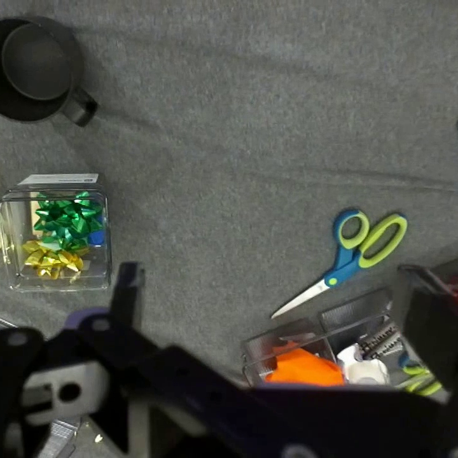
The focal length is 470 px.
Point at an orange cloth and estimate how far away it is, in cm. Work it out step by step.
Position in the image: (303, 367)
Edge pixels: (277, 364), (340, 368)
Size in pixels = √((340 − 277)² + (368 − 364)²) = 63 px
Actual size ≈ 8.1 cm
Depth = focal length × actual size ÷ size in pixels = 470 × 8.1 ÷ 63 = 60.4 cm
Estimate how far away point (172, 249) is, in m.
0.574
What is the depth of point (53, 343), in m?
0.114
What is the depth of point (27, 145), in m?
0.505
